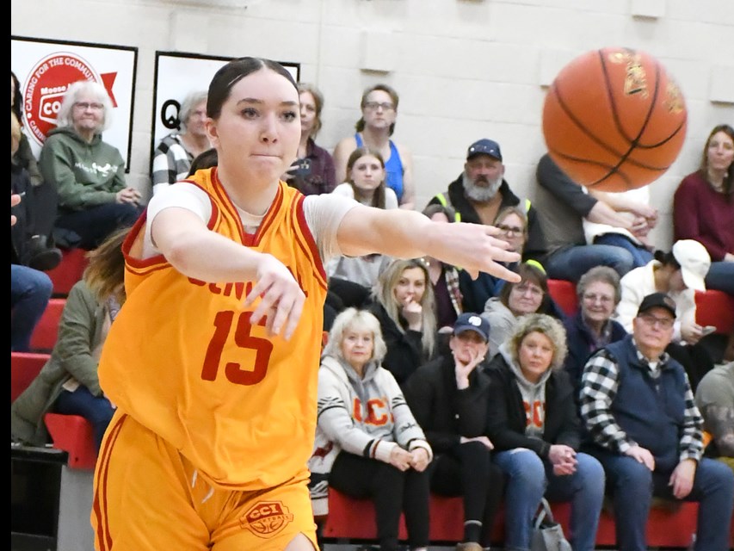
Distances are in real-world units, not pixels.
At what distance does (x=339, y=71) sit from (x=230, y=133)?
10.4m

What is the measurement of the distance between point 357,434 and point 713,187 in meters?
6.09

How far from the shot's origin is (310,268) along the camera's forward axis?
227 inches

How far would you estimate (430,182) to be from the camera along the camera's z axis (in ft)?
53.9

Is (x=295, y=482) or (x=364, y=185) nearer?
(x=295, y=482)

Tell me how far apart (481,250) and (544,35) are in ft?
40.2

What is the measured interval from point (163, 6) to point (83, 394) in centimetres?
443

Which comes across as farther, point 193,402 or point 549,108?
point 549,108

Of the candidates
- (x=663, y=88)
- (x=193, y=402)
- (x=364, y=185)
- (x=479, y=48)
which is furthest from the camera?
(x=479, y=48)

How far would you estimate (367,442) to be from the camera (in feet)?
36.9

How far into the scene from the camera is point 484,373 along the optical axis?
12177 millimetres

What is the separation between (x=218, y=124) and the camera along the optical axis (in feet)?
19.1

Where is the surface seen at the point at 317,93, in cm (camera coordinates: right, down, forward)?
(-30, -113, 1438)

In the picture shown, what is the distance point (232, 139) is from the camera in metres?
5.70

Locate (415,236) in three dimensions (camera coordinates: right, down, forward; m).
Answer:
(0.11, -0.09, 5.27)

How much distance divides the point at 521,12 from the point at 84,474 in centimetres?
657

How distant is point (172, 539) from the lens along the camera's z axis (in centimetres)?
548

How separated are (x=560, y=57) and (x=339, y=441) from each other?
20.9 feet

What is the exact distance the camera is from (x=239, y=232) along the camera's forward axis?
5.69 metres

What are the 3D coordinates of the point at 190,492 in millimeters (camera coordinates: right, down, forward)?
(-424, 523, 5588)

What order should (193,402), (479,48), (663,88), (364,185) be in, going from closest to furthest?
(193,402)
(663,88)
(364,185)
(479,48)

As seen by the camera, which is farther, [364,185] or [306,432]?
[364,185]

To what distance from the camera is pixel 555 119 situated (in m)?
9.10
